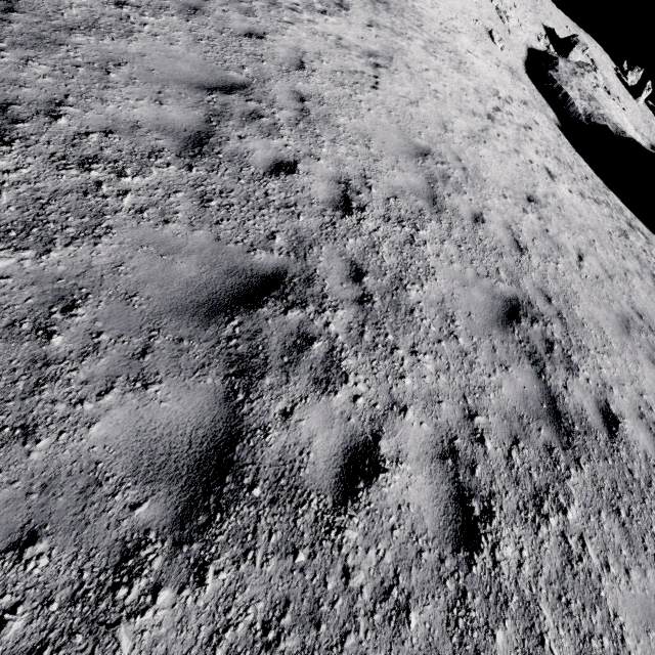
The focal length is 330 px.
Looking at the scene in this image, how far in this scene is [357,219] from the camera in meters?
4.79

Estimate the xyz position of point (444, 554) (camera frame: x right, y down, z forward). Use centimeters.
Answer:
(92, 178, 258)

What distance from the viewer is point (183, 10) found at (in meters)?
6.02

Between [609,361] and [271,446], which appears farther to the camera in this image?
[609,361]

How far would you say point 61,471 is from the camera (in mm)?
1993

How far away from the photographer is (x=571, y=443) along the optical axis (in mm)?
3959

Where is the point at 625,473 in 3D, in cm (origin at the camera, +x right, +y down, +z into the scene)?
(370, 181, 406)

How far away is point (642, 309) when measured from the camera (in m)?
8.41

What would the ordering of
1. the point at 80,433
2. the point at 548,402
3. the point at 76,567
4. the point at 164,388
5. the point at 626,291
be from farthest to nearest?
the point at 626,291
the point at 548,402
the point at 164,388
the point at 80,433
the point at 76,567

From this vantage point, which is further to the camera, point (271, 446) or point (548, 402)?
point (548, 402)

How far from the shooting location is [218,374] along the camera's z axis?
2.70 metres

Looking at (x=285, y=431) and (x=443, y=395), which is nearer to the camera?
(x=285, y=431)

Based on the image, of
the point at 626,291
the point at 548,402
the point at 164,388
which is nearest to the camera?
the point at 164,388

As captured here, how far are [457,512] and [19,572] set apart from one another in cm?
296

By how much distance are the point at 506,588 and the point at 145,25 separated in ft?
28.8

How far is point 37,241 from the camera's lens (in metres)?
2.82

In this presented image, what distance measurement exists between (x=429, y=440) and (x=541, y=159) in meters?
14.9

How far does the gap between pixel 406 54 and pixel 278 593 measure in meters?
13.4

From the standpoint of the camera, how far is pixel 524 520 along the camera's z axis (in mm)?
3055

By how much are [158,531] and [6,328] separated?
1.80 m

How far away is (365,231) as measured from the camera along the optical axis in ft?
15.5

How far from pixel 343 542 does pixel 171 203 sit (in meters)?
3.69

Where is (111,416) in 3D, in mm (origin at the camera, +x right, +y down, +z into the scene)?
(-1490, 609, 2254)
